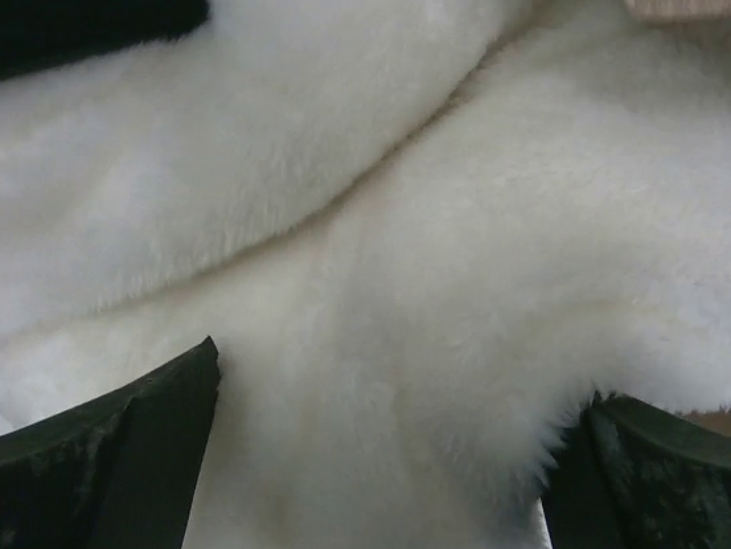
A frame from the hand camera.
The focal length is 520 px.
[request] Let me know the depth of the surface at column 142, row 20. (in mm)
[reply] 127 millimeters.
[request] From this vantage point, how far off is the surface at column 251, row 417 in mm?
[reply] Looks like 141 millimeters.
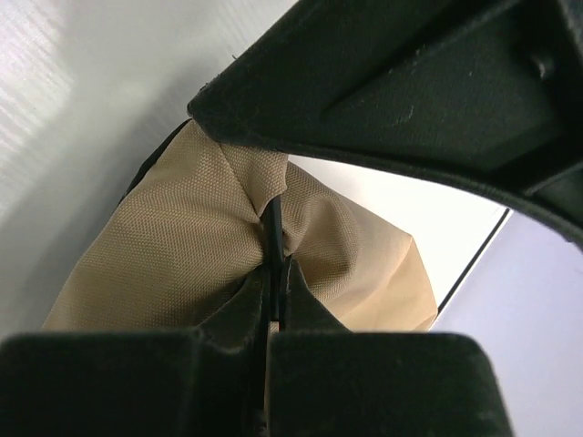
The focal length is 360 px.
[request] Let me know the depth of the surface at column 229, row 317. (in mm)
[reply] 87 millimeters.
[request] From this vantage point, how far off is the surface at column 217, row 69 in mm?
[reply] Looks like 187 millimeters.
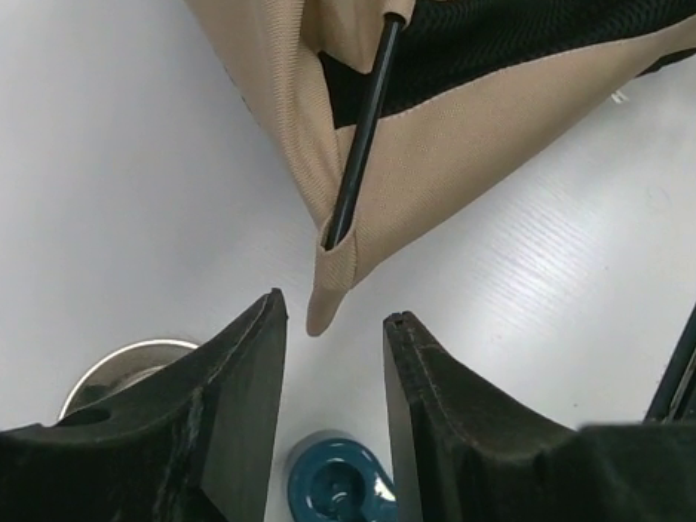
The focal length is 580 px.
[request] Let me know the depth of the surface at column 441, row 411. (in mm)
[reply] 82 millimeters.
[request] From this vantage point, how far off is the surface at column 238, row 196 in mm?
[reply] Looks like 418 millimeters.
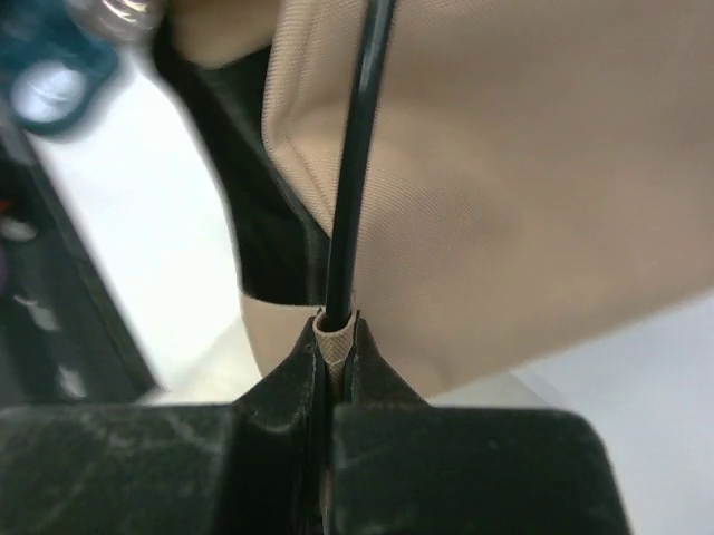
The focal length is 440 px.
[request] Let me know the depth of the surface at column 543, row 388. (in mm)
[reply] 458 millimeters.
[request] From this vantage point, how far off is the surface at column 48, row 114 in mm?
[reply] Looks like 603 millimeters.
